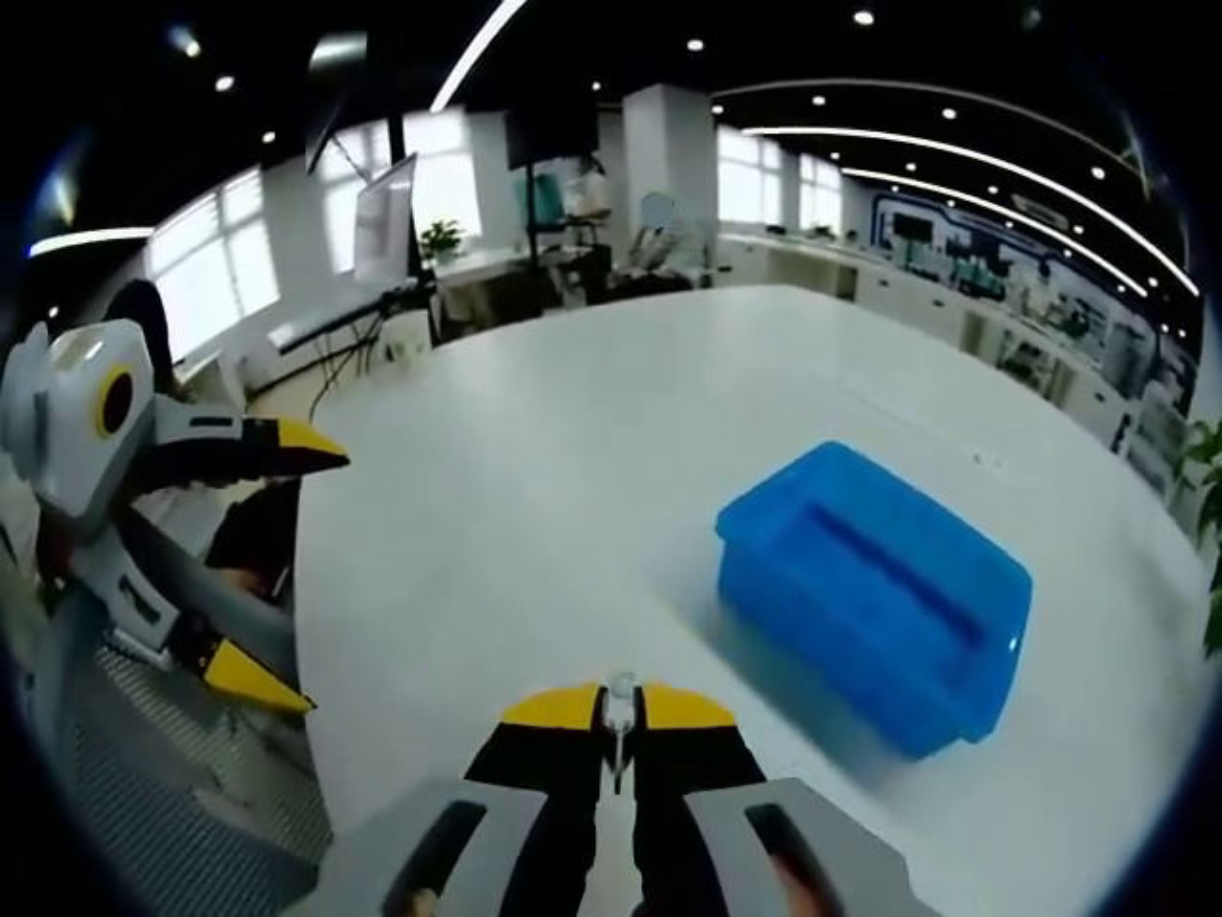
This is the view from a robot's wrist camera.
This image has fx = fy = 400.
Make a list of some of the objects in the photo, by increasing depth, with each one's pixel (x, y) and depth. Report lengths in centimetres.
1. blue plastic bin: [915, 618], 17.9 cm
2. monitor: [386, 253], 54.2 cm
3. white cabinet: [925, 306], 167.4 cm
4. green potted plant: [442, 241], 237.6 cm
5. white cabinet: [739, 262], 283.3 cm

